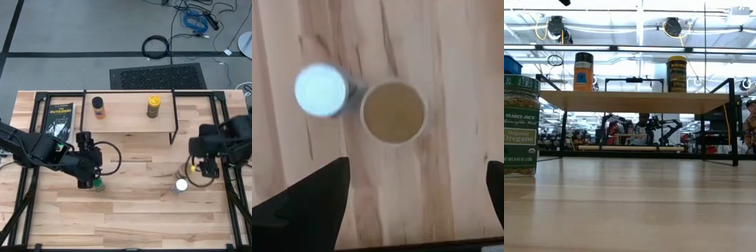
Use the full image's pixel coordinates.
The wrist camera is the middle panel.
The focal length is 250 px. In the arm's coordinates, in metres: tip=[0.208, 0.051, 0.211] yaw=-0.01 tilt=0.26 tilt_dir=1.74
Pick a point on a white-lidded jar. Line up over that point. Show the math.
White-lidded jar: pixel (321, 90)
Spot straight below the gripper: (414, 135)
Gap right in the picture ≈ -0.080 m
Gap up in the picture ≈ 0.038 m
Picture right, in the arm's axes = (cos(yaw), sin(yaw)) = (cos(-0.01), sin(-0.01)) = (1.000, -0.010)
Picture up, in the arm's axes = (-sin(yaw), cos(yaw)) = (0.010, 1.000)
Move = gap right × picture right + gap up × picture up = -0.080 × (1.000, -0.010) + 0.038 × (0.010, 1.000) = (-0.080, 0.039) m
New position = tip + move = (0.208, 0.051) + (-0.080, 0.039) = (0.128, 0.090) m
Distance to move = √((-0.080)² + 0.039²) = 0.089 m
Lined up already (within 0.02 m)? 0.089 ≥ 0.02, so no
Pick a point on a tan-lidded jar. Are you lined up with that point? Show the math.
Tan-lidded jar: pixel (393, 111)
Spot straight below the gripper: (414, 135)
Gap right in the picture ≈ -0.018 m
Gap up in the picture ≈ 0.020 m
Picture right, in the arm's axes = (cos(yaw), sin(yaw)) = (cos(-0.01), sin(-0.01)) = (1.000, -0.010)
Picture up, in the arm's axes = (-sin(yaw), cos(yaw)) = (0.010, 1.000)
Move = gap right × picture right + gap up × picture up = -0.018 × (1.000, -0.010) + 0.020 × (0.010, 1.000) = (-0.018, 0.020) m
New position = tip + move = (0.208, 0.051) + (-0.018, 0.020) = (0.190, 0.071) m
Distance to move = √((-0.018)² + 0.020²) = 0.027 m
Lined up (within 0.02 m)? 0.027 ≥ 0.02, so no
